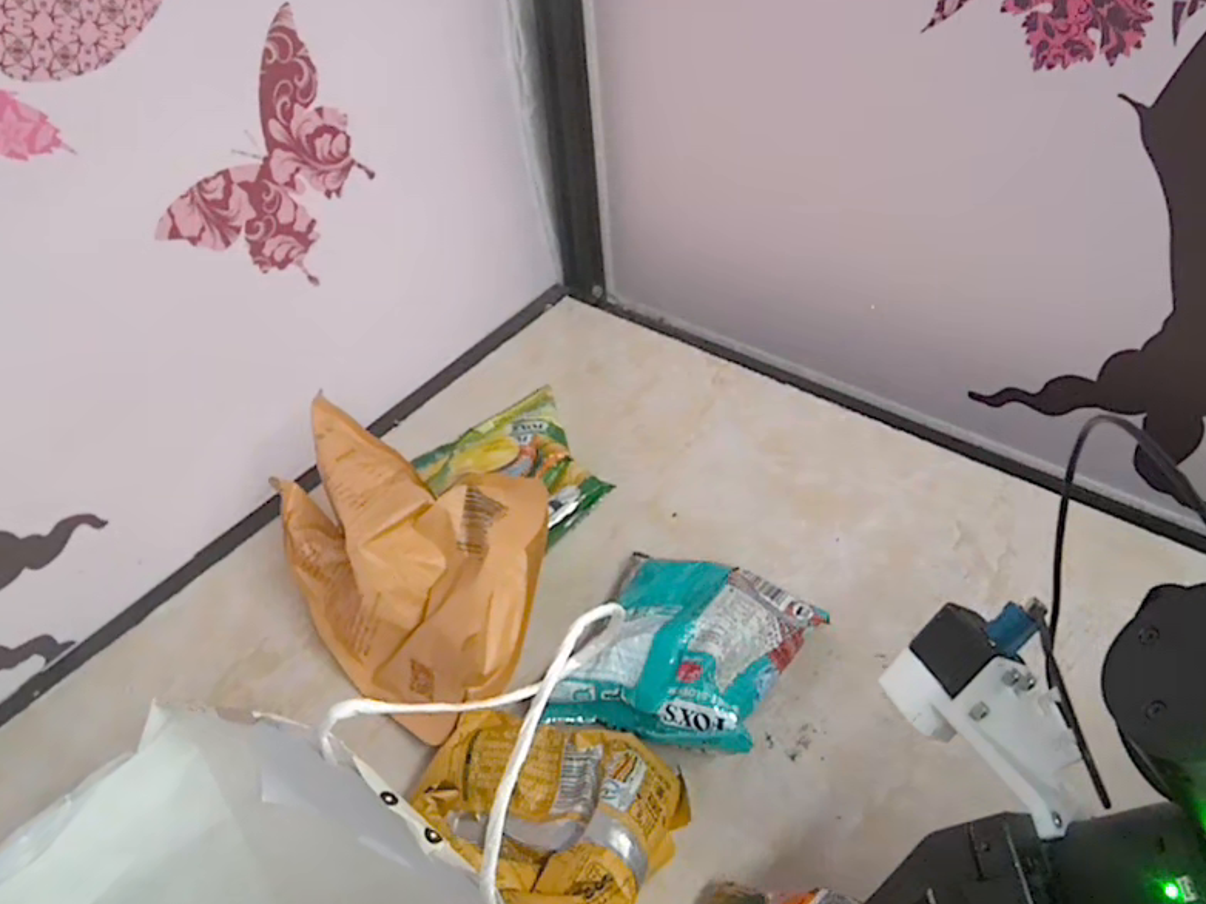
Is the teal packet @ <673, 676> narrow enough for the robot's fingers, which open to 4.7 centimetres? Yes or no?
no
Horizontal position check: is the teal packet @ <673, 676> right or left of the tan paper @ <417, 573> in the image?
right
